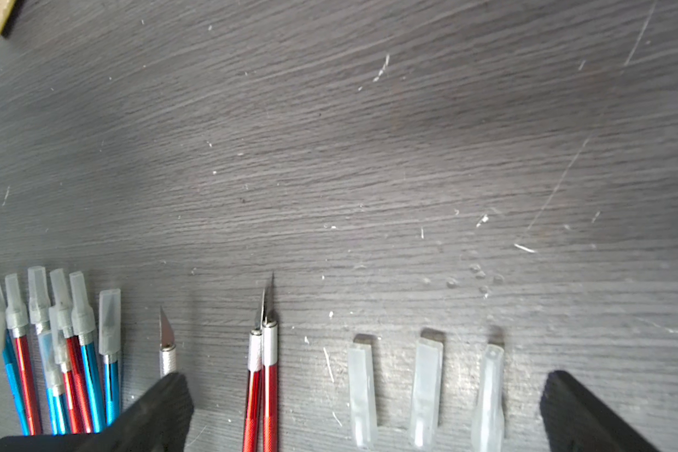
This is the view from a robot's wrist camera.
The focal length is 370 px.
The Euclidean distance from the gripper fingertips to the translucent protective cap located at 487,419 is 0.079m.
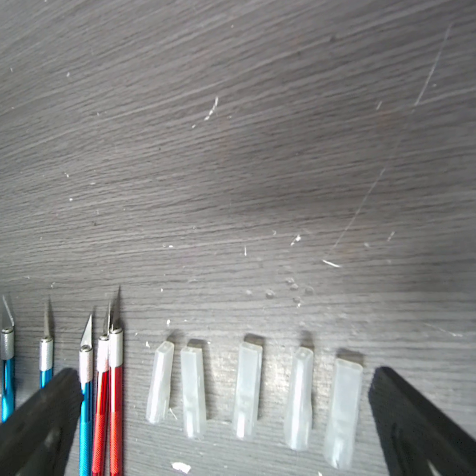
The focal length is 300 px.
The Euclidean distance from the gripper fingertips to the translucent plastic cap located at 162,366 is 0.090m.
